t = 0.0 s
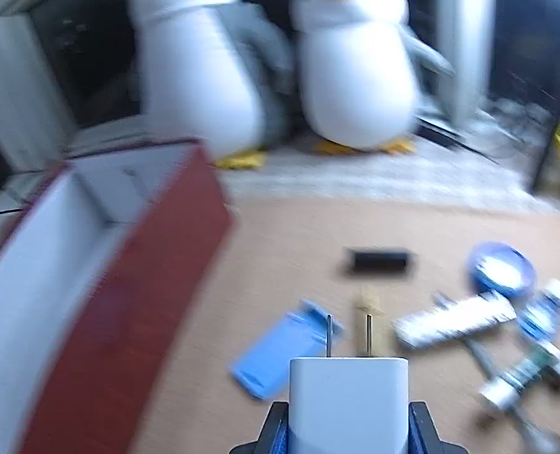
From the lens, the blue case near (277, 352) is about 26.9 centimetres away.
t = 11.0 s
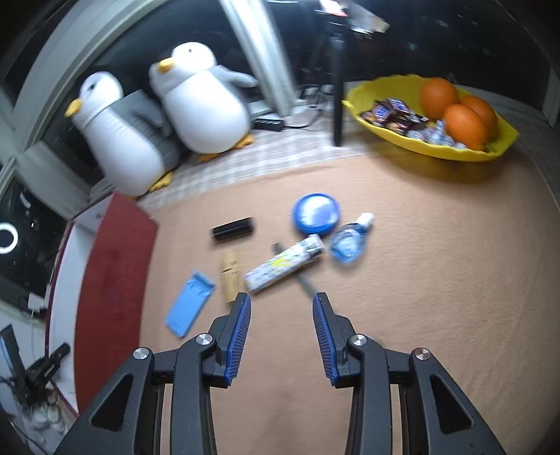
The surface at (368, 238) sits 20.9 centimetres from the camera.
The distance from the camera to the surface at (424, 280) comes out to 17.4 centimetres.
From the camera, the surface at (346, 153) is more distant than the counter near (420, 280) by 9.3 centimetres.
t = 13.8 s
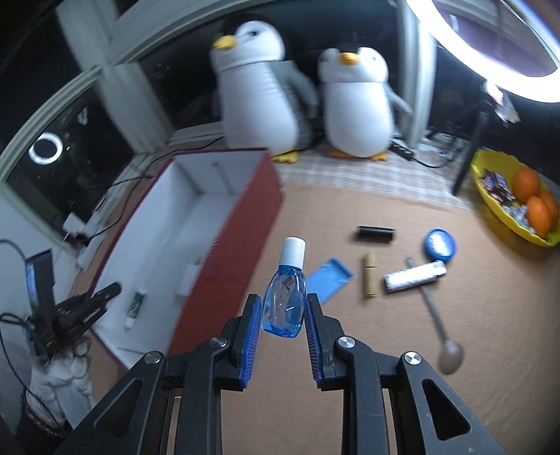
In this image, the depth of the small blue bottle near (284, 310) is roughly 11.3 centimetres.
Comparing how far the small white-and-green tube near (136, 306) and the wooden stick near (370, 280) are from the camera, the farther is the small white-and-green tube.
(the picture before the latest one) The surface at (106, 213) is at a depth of 20.8 centimetres.
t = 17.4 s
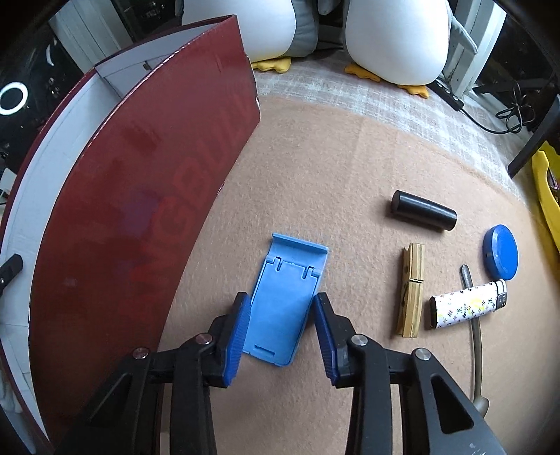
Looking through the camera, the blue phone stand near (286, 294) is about 12.7 centimetres away.
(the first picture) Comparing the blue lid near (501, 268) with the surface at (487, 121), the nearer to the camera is the blue lid near (501, 268).
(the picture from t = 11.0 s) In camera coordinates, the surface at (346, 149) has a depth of 27.0 centimetres.
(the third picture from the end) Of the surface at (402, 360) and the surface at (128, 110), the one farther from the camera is the surface at (128, 110).
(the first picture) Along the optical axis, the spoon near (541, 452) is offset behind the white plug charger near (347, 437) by 8.4 centimetres.
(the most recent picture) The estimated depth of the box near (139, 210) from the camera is 8.4 centimetres.
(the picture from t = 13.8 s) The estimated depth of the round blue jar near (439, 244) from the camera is 24.0 centimetres.
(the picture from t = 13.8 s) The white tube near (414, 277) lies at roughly 22.6 centimetres from the camera.
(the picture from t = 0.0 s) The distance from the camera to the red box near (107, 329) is 22.4 centimetres.
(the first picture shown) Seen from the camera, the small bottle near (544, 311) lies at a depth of 22.9 centimetres.
